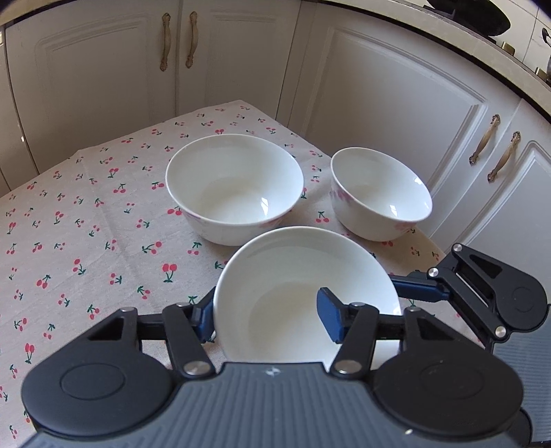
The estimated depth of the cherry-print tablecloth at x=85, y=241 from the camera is 19.1cm.
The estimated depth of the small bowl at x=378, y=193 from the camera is 27.5cm.
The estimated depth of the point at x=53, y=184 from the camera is 22.2cm.
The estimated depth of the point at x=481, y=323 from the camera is 10.3cm.
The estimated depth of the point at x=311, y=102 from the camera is 72.5cm.
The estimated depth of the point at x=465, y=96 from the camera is 39.0cm.
